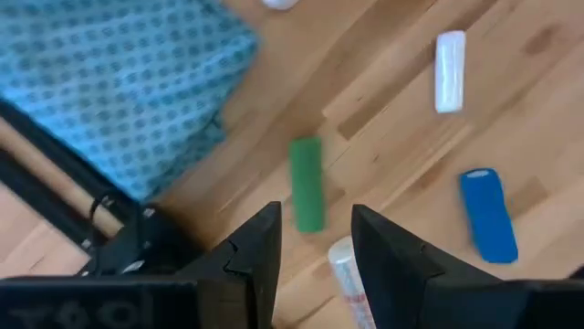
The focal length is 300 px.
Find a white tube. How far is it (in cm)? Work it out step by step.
Position in the image: (451, 41)
Edges: (448, 112), (451, 31)
Span in pixels = sqrt((451 - 448)^2 + (112 - 31)^2) = 81 px
True span ≈ 8.0 cm
Depth = focal length * true span / span in pixels = 300 * 8.0 / 81 = 29.6 cm
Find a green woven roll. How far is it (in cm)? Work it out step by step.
Position in the image: (305, 147)
Edges: (304, 139), (310, 232)
Span in pixels = sqrt((310 - 304)^2 + (232 - 139)^2) = 93 px
True span ≈ 10.3 cm
Depth = focal length * true span / span in pixels = 300 * 10.3 / 93 = 33.2 cm
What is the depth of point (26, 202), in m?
0.318
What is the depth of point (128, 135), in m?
0.275
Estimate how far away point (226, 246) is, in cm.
7.1
